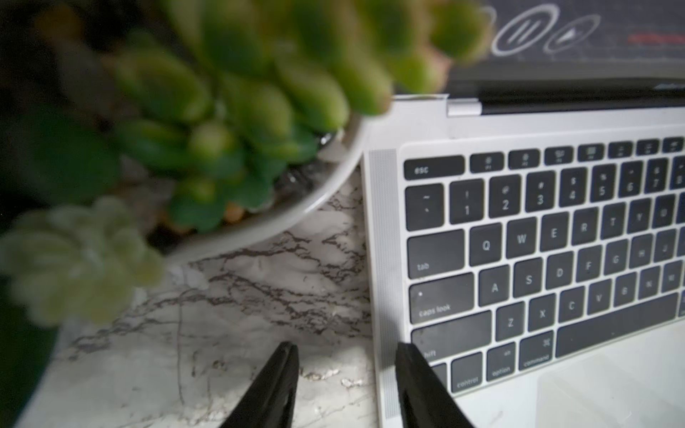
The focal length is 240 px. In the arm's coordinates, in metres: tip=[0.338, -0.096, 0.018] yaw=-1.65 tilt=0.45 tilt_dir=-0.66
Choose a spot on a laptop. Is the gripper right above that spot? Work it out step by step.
Laptop: pixel (524, 173)
Spot straight below the gripper: (341, 343)
Gap right in the image ≈ 0.081 m
Gap up in the image ≈ 0.068 m
Image right, in the arm's axes = (cos(yaw), sin(yaw)) = (cos(-1.65), sin(-1.65)) = (-0.079, -0.997)
Image up, in the arm's axes = (-sin(yaw), cos(yaw)) = (0.997, -0.079)
Move = gap right × image right + gap up × image up = 0.081 × (-0.079, -0.997) + 0.068 × (0.997, -0.079) = (0.061, -0.086) m
Goal = tip + move = (0.338, -0.096) + (0.061, -0.086) = (0.399, -0.182) m
Length of the move = √(0.061² + (-0.086)²) = 0.105 m
Lined up (within 0.02 m)? 0.105 ≥ 0.02, so no
